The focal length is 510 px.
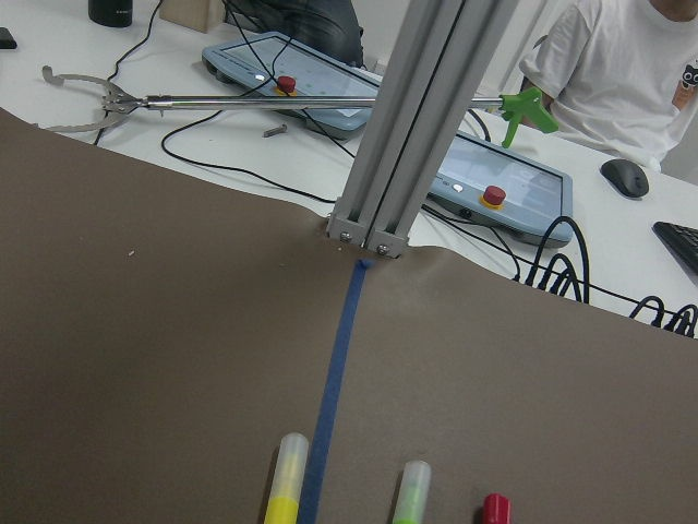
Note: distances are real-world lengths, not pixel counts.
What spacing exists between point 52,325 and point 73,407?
0.059m

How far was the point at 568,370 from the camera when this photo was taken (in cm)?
39.7

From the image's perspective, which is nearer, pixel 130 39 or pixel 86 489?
pixel 86 489

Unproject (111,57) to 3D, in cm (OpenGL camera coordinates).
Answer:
(-36.7, 32.0, -78.1)

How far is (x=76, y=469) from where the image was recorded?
246mm

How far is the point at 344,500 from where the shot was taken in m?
0.273

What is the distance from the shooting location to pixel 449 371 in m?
0.361

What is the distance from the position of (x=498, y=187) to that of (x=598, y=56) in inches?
30.22

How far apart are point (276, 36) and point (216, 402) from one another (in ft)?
2.761

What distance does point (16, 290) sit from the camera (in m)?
0.310

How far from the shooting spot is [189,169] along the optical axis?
2.061 ft

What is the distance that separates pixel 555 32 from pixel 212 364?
4.271ft

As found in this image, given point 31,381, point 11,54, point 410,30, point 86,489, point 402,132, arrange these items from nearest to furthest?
1. point 86,489
2. point 31,381
3. point 410,30
4. point 402,132
5. point 11,54

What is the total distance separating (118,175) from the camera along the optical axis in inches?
16.43

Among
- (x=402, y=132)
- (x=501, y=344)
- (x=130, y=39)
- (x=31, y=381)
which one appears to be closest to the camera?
(x=31, y=381)

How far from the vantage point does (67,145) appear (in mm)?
425

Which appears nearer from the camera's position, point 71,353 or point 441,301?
point 71,353

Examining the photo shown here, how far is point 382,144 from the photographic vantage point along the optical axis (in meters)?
0.372

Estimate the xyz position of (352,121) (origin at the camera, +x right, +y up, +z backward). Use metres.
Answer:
(0.006, 0.220, -0.781)

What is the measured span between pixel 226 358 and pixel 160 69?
645 millimetres

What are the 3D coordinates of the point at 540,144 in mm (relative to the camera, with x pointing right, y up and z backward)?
(379, 236, -1002)

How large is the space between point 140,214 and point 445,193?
1.402 ft

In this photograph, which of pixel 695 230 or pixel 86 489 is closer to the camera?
pixel 86 489
